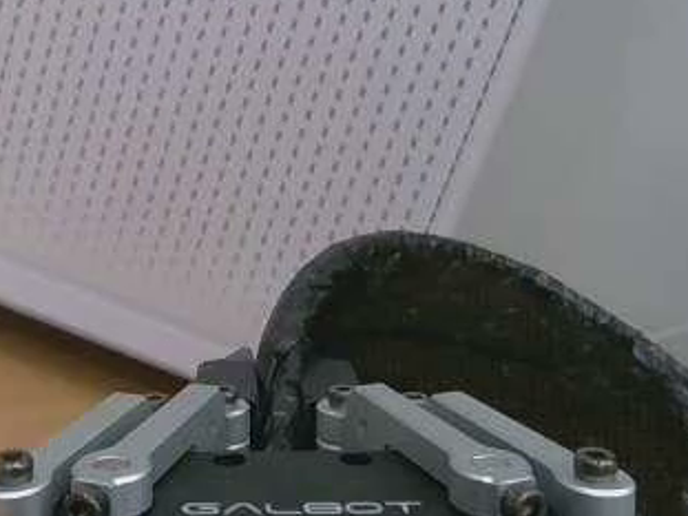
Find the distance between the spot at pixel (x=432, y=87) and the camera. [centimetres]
Its depth is about 68.0 centimetres.
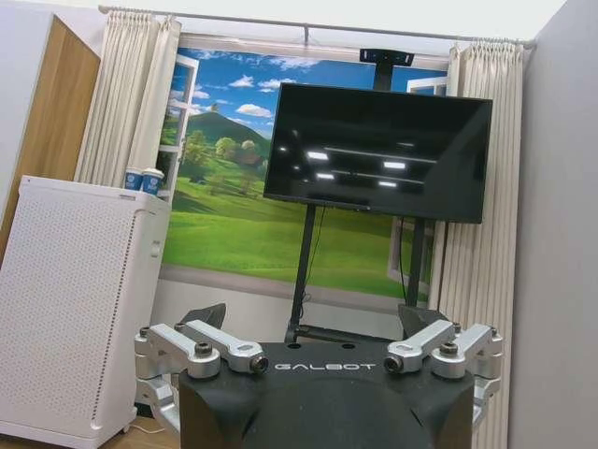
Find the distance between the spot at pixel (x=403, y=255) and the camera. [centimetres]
Its depth is about 182.8 centimetres.
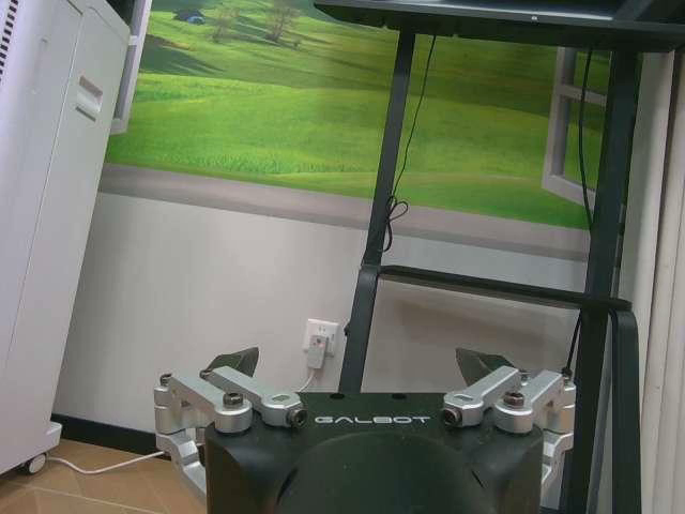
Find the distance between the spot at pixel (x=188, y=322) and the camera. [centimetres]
Its depth is about 114.4 centimetres.
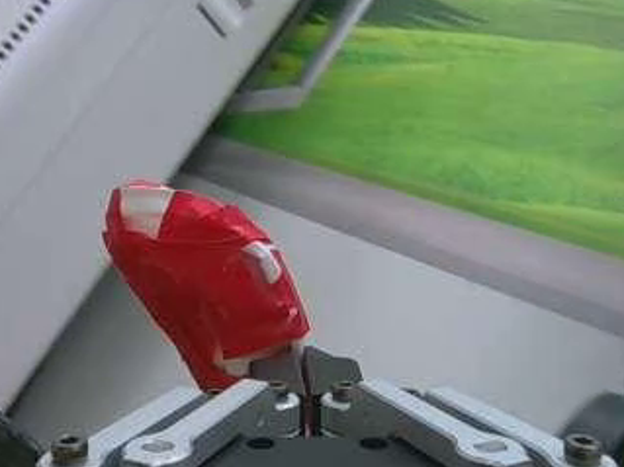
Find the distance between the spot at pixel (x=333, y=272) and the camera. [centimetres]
Its depth is about 107.4 centimetres.
